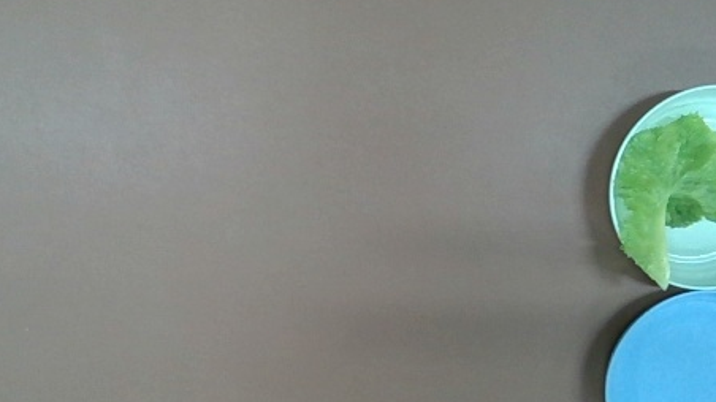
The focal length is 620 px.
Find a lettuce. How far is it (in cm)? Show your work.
Position in the image: (680, 174)
Endpoints: (628, 145), (703, 219)
Apparent span = √((703 − 628)² + (219 − 145)²) = 105 px
Physical span ≈ 10.4 cm
Depth = focal length × physical span ÷ apparent span = 620 × 10.4 ÷ 105 = 61.4 cm
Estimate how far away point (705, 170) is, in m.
0.587
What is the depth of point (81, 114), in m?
0.603
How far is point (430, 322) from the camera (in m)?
0.626
